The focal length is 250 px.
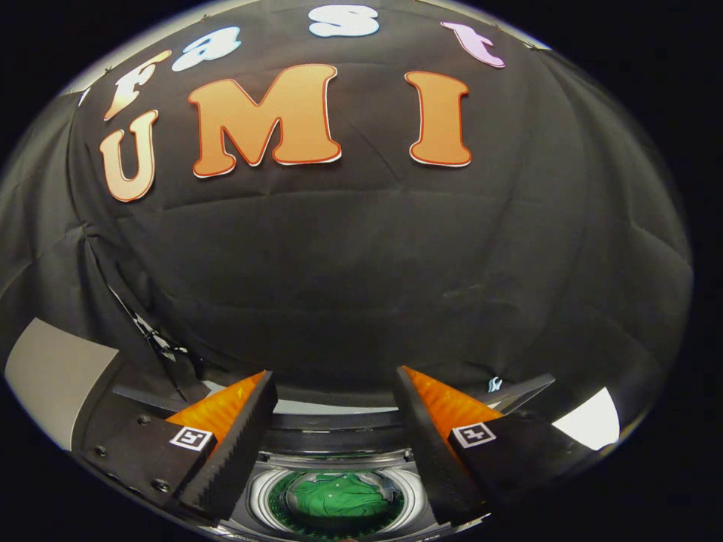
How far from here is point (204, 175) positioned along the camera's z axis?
0.501 meters

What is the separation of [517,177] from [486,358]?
0.832 metres

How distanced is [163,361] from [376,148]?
1.462m

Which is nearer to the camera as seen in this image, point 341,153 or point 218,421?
point 218,421

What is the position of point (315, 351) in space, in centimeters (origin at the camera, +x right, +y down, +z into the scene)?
(-16.9, 34.8, 86.6)

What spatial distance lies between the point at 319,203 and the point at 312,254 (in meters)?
0.158

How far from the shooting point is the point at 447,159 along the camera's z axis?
53.5 cm

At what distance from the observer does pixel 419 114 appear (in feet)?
1.534

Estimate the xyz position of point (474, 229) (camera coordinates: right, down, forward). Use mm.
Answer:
(316, -135, 632)

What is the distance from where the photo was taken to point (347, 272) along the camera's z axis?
0.685 m

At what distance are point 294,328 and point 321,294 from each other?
0.197m

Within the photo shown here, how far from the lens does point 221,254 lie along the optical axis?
639mm

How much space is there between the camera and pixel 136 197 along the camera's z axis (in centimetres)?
49.4

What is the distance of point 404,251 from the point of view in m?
0.659

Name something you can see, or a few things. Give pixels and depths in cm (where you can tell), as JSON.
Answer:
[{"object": "washing machine", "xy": [330, 440]}, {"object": "grey panel", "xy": [51, 376]}, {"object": "green garment", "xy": [337, 498]}, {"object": "thin dark cable", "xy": [150, 339]}, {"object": "black cloth wall", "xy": [337, 278], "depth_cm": 69.7}]

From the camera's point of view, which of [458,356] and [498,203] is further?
[458,356]

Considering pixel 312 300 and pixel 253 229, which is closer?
pixel 253 229

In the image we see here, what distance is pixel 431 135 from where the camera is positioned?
1.641ft
